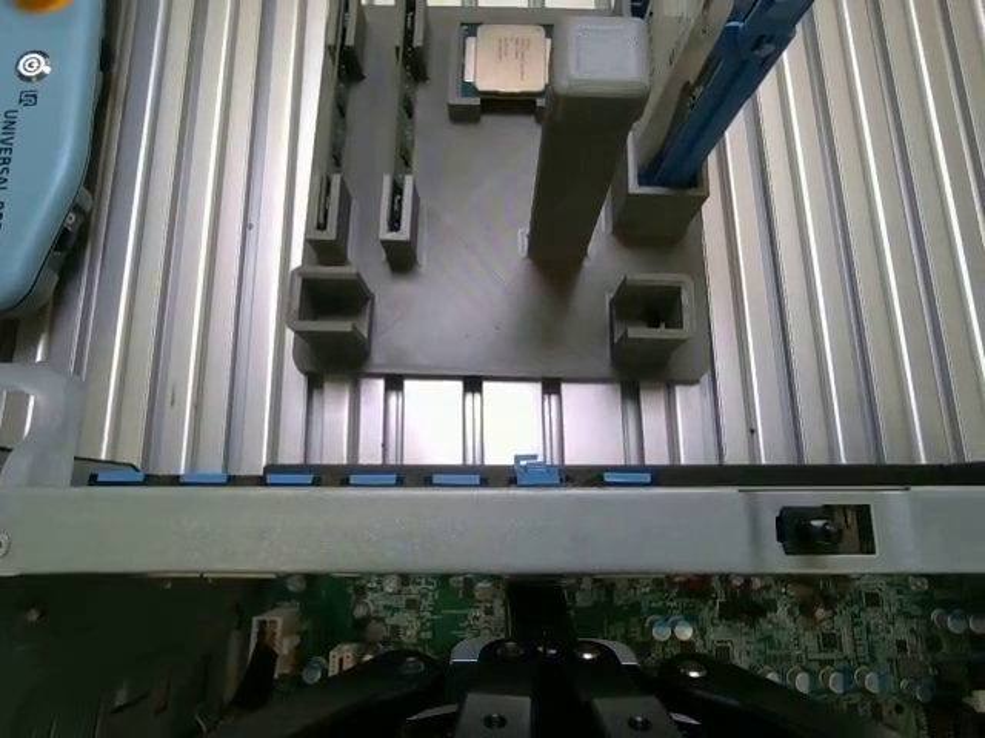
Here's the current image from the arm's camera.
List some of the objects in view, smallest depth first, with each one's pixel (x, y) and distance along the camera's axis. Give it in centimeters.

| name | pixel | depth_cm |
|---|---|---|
| silver metal bar | [203, 529] | 12.1 |
| translucent plastic part | [45, 457] | 15.5 |
| blue plastic part | [530, 469] | 15.6 |
| gray rectangular post | [599, 79] | 17.8 |
| blue plastic part | [759, 33] | 19.3 |
| green circuit board | [881, 648] | 25.6 |
| blue plastic part | [46, 125] | 29.5 |
| cpu processor chip | [507, 59] | 32.4 |

